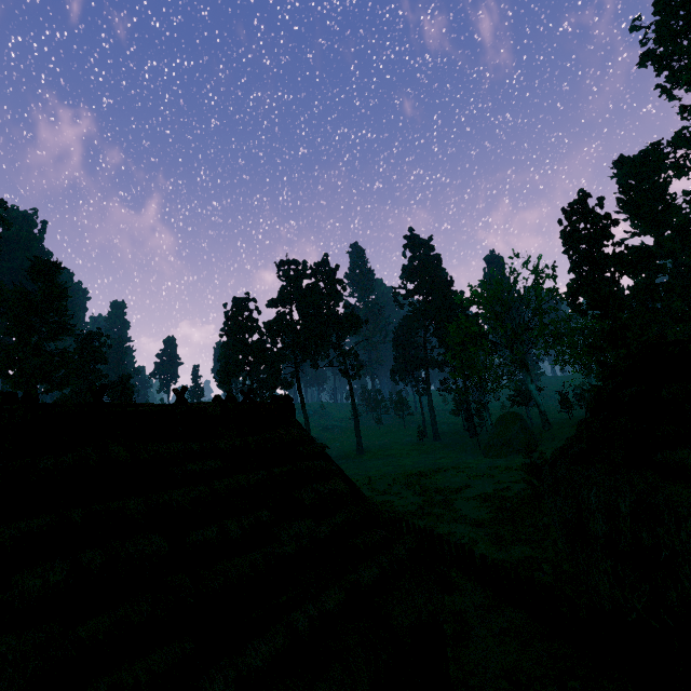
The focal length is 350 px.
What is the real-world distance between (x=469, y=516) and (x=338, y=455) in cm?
4449

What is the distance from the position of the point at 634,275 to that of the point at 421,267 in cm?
4027

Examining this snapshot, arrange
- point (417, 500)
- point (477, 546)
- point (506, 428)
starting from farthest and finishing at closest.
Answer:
point (506, 428) > point (417, 500) > point (477, 546)

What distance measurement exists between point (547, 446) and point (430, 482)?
16036 mm

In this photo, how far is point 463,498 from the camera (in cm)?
2427

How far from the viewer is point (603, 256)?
34969mm

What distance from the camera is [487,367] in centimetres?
5462

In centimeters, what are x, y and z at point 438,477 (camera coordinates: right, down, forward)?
(892, 1263, 3300)

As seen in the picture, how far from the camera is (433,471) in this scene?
117 ft

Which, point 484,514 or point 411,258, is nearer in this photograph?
point 484,514

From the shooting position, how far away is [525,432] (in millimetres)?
41594

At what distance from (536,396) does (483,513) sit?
29.5 m

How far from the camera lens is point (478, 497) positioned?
23.6 meters

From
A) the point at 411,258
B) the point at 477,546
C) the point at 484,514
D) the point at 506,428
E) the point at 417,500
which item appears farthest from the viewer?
the point at 411,258

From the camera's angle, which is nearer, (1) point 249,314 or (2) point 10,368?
(2) point 10,368

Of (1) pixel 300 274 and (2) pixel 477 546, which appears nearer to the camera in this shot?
(2) pixel 477 546

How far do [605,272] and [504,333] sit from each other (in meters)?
12.5

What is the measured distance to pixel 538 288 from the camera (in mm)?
41188

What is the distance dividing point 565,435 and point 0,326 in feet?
338

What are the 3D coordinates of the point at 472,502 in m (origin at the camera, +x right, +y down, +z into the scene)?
(8.31, 10.29, 22.64)

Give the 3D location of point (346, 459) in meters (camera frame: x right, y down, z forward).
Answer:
(0.09, 18.83, 57.12)

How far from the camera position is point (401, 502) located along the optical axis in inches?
1005

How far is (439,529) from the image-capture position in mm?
17516
